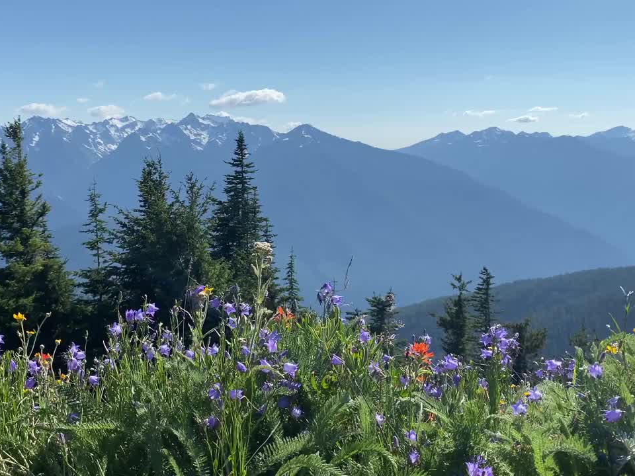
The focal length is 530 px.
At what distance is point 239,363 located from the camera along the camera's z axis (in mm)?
2194

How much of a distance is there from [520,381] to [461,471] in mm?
1602

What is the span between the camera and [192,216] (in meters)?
26.3

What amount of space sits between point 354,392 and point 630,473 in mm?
1064

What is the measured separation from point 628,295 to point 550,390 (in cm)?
61

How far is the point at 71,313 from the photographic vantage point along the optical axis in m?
28.8

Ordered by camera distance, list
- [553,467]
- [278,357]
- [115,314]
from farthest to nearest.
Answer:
1. [115,314]
2. [278,357]
3. [553,467]

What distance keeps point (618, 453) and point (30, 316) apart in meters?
30.3

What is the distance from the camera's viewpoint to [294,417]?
2.31 metres

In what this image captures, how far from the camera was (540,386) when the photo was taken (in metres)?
2.97

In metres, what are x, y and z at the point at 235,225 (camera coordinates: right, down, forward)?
(-5.56, -0.87, 35.49)

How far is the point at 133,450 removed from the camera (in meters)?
2.08

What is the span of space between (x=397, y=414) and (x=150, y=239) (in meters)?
25.8

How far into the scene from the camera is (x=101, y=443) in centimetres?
206

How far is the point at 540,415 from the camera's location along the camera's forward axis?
2395mm

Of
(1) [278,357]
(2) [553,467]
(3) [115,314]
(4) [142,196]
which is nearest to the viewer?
(2) [553,467]

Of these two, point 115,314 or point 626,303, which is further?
point 115,314

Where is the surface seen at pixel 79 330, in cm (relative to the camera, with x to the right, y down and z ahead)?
(-1313, 512, 2832)

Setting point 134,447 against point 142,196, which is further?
point 142,196

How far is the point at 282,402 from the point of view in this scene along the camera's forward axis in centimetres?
230

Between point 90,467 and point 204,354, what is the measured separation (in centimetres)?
70

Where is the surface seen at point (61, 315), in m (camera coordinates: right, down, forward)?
(-14.31, 4.30, 28.67)
